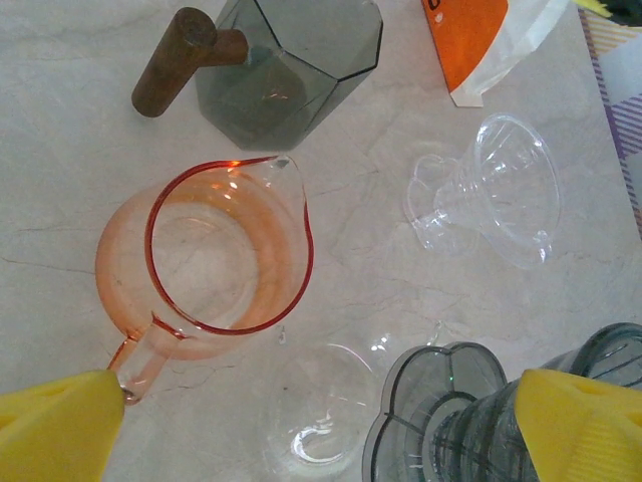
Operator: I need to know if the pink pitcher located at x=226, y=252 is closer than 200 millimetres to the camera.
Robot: Nope
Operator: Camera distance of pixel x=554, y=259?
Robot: About 444 millimetres
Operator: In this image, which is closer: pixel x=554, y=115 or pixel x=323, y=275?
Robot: Pixel x=323, y=275
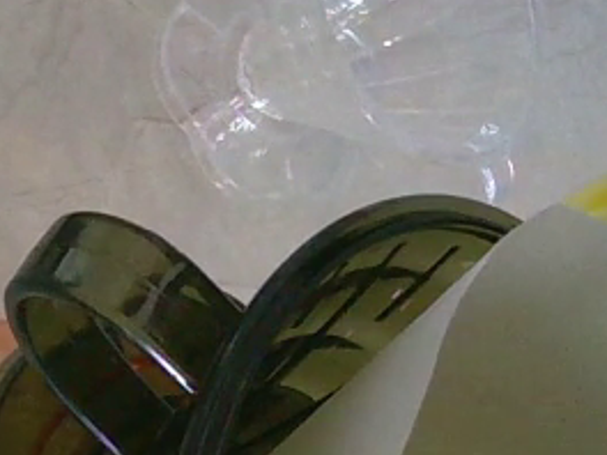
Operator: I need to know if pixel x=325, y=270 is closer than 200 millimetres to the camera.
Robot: Yep
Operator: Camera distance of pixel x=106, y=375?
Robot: About 138 millimetres
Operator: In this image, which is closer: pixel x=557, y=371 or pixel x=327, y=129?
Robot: Pixel x=557, y=371
